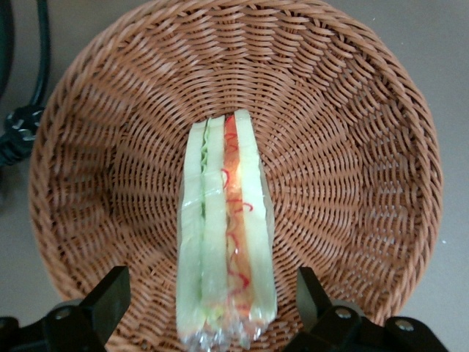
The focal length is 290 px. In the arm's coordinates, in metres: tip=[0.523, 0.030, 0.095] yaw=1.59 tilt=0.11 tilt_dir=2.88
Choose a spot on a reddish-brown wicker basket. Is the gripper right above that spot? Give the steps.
Reddish-brown wicker basket: pixel (344, 132)
Where the gripper would land: (215, 270)
Offset right in the image: about 0.109 m
Offset up in the image: about 0.085 m
Image right, in the arm's axes = (cos(yaw), sin(yaw)) = (cos(1.59), sin(1.59)) = (-0.019, 1.000)
Image up, in the arm's axes = (-sin(yaw), cos(yaw)) = (-1.000, -0.019)
Move = offset right * image right + offset up * image up = 0.109 * (-0.019, 1.000) + 0.085 * (-1.000, -0.019) = (-0.087, 0.107) m
New position = tip + move = (0.523, 0.030) + (-0.087, 0.107) = (0.436, 0.137) m
Distance to move = sqrt((-0.087)^2 + 0.107^2) = 0.138 m
Lined up (within 0.02 m)? 0.138 >= 0.02, so no
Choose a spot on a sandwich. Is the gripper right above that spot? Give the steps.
Sandwich: pixel (223, 234)
Where the gripper would land: (215, 270)
Offset right in the image: about 0.005 m
Offset up in the image: about 0.023 m
Image right, in the arm's axes = (cos(yaw), sin(yaw)) = (cos(1.59), sin(1.59)) = (-0.019, 1.000)
Image up, in the arm's axes = (-sin(yaw), cos(yaw)) = (-1.000, -0.019)
Move = offset right * image right + offset up * image up = 0.005 * (-0.019, 1.000) + 0.023 * (-1.000, -0.019) = (-0.023, 0.005) m
New position = tip + move = (0.523, 0.030) + (-0.023, 0.005) = (0.500, 0.035) m
Distance to move = sqrt((-0.023)^2 + 0.005^2) = 0.024 m
Lined up (within 0.02 m)? 0.024 >= 0.02, so no
